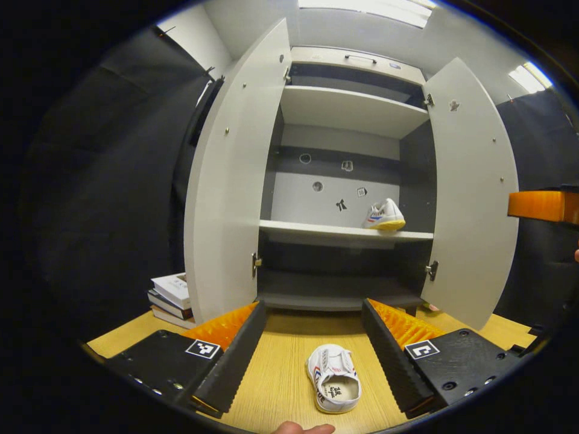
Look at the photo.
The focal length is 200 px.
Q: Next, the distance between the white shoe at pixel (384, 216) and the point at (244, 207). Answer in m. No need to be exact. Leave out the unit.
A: 0.30
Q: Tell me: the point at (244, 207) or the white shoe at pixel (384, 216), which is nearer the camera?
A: point at (244, 207)
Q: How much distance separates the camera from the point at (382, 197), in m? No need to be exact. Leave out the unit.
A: 0.67
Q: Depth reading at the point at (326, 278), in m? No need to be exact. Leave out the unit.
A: 0.56
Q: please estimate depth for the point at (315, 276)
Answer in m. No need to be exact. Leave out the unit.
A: 0.58
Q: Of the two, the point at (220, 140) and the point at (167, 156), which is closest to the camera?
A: point at (220, 140)
